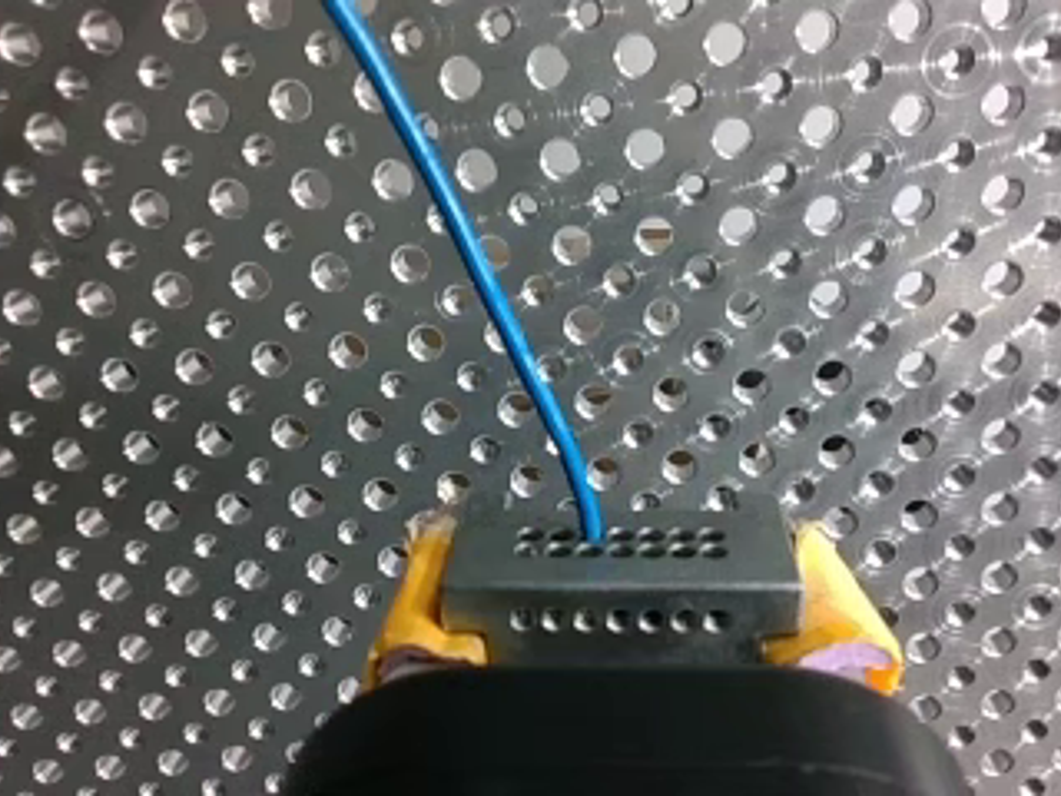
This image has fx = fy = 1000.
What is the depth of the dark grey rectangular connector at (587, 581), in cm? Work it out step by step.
True size: about 4.0 cm
Edges: (445, 583), (796, 579)
Apparent size = sqrt((796 - 445)^2 + (583 - 579)^2) = 351 px
Depth = focal length * true size / apparent size = 1000 * 4.0 / 351 = 11.4 cm
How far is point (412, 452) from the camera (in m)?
0.265
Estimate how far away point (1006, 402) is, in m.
0.249
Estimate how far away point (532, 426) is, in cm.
25.7
